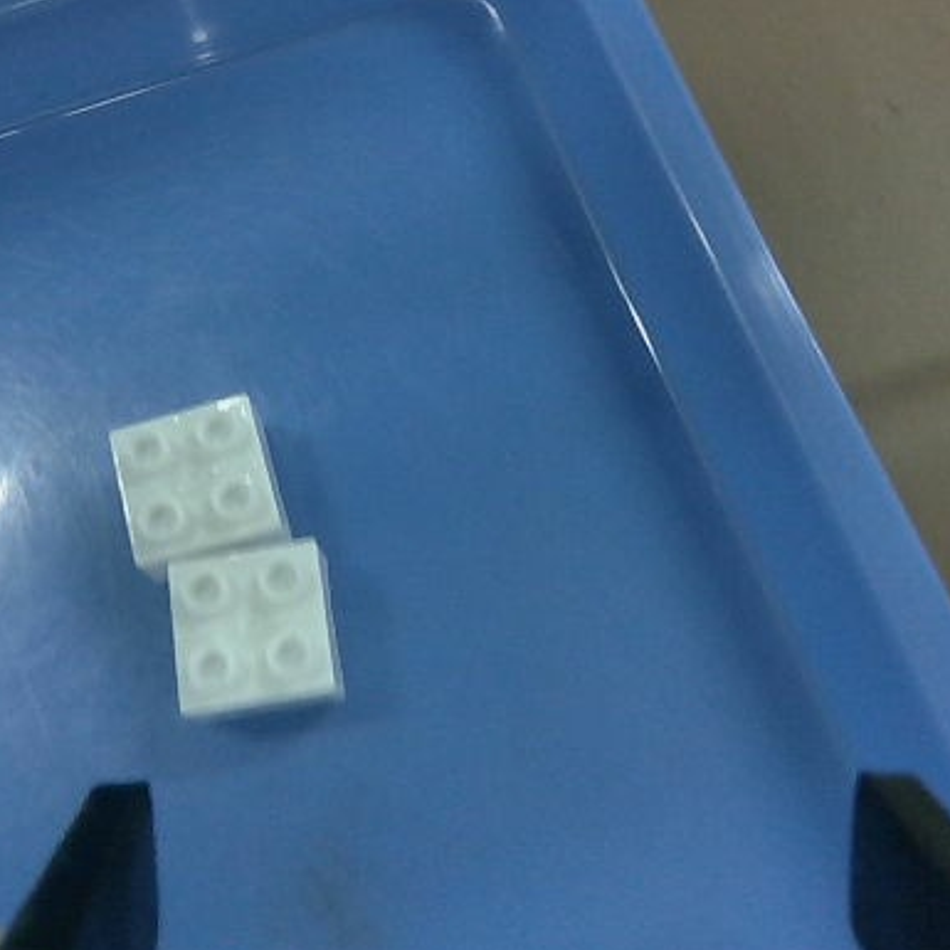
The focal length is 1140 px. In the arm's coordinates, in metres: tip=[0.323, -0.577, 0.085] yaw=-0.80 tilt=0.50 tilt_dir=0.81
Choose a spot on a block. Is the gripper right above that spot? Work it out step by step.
Block: pixel (250, 613)
Going straight down, the gripper lands at: (483, 837)
Gap right in the picture ≈ -0.047 m
Gap up in the picture ≈ 0.043 m
Picture right, in the arm's axes = (cos(yaw), sin(yaw)) = (cos(-0.80), sin(-0.80)) = (0.697, -0.717)
Picture up, in the arm's axes = (-sin(yaw), cos(yaw)) = (0.717, 0.697)
Move = gap right × picture right + gap up × picture up = -0.047 × (0.697, -0.717) + 0.043 × (0.717, 0.697) = (-0.002, 0.064) m
Target = tip + move = (0.323, -0.577) + (-0.002, 0.064) = (0.321, -0.513) m
Distance to move = √((-0.002)² + 0.064²) = 0.064 m
Lined up (within 0.02 m)? 0.064 ≥ 0.02, so no
